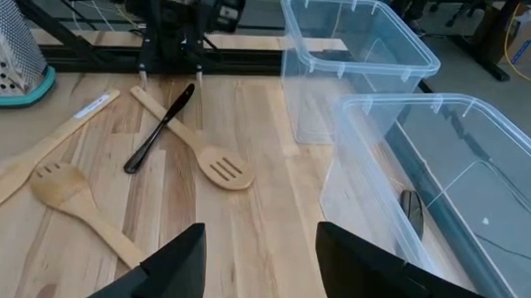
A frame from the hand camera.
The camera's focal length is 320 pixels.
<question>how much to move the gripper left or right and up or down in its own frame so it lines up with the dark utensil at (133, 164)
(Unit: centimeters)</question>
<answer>Left 15.8 centimeters, down 8.6 centimeters</answer>
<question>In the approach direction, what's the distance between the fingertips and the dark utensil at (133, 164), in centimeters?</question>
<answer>Approximately 34.6 centimeters</answer>
